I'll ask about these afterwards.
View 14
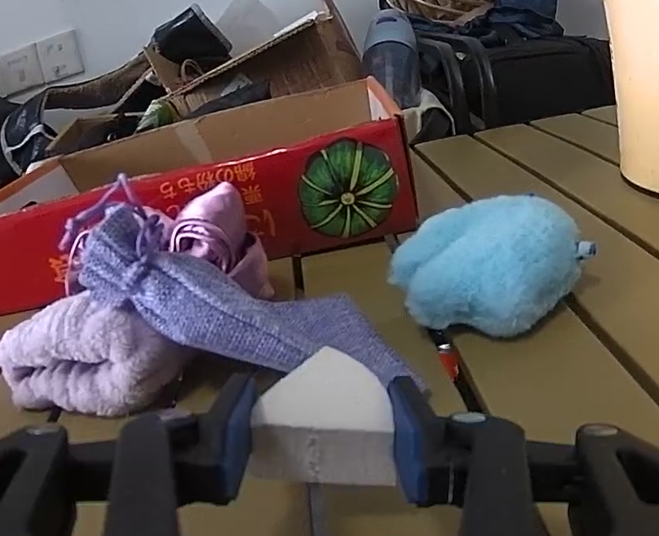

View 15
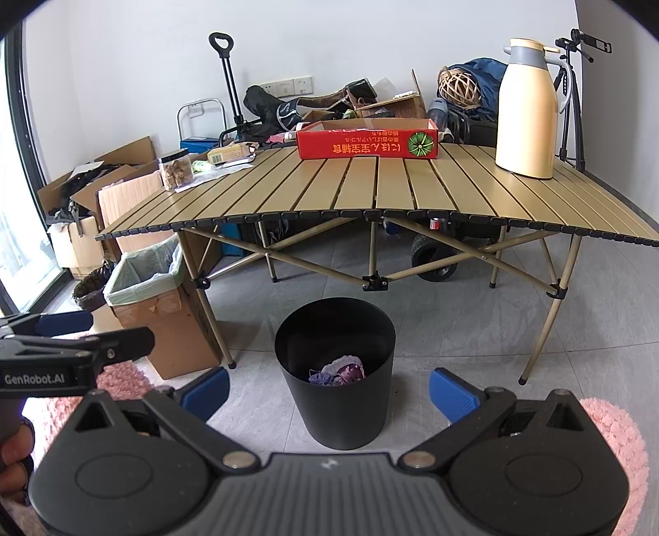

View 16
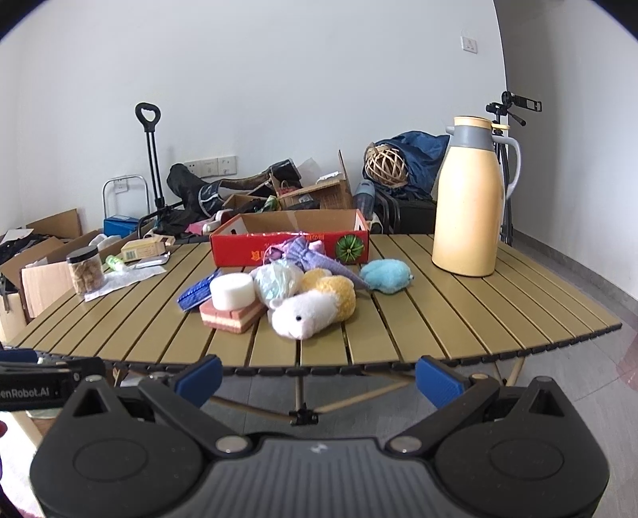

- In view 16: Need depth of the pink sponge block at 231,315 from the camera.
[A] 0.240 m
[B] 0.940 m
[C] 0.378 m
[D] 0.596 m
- [C]
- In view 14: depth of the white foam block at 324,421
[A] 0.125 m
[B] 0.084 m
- [A]
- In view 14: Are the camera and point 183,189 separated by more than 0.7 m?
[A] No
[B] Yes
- [A]
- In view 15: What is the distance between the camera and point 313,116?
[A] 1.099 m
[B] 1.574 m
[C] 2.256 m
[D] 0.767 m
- [A]
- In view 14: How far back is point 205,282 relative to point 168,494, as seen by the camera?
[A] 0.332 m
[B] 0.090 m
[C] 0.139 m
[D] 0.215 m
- [C]
